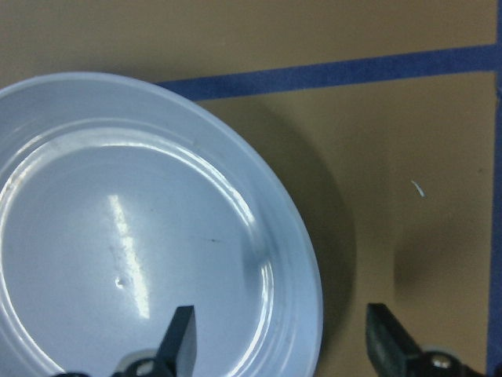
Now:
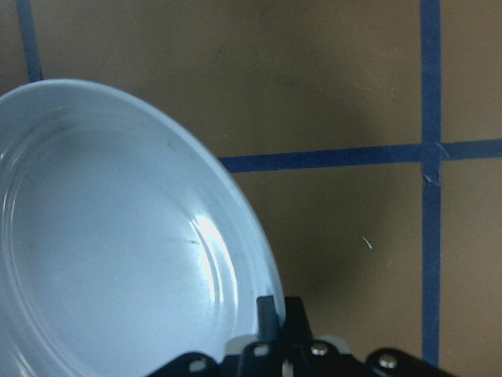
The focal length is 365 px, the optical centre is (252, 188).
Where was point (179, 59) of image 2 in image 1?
out of view
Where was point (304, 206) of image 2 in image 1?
[331, 139]
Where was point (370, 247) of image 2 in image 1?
[422, 194]
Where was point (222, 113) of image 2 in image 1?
[217, 12]
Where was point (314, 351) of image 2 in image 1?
on the gripper
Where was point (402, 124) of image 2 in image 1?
[469, 18]
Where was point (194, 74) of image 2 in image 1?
out of view
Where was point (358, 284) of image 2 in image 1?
[403, 246]
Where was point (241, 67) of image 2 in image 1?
out of view
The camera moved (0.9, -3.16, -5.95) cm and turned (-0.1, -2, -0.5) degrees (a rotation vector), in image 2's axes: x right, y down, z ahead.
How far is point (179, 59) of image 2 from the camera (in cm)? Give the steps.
Same point in image 1: out of view, so can't triangulate
Estimated depth ~ 21.6 cm
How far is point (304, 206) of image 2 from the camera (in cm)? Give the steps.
Same point in image 1: (331, 139)
Lens distortion: small
With the camera's turn undone = (331, 139) rotated by (0.1, 2, 0.5) degrees = (345, 139)
Parallax in y = 139 - 206 = -67 px
Pixels from centre = 139 - 188 = -49 px
Depth = (focal length * move down - pixels from centre * move ahead) / parallax = (365 * (-3.16) - (-49) * (-5.95)) / (-67) = (-1153.4 - 291.55) / (-67) = -1444.95 / (-67) = 21.6 cm
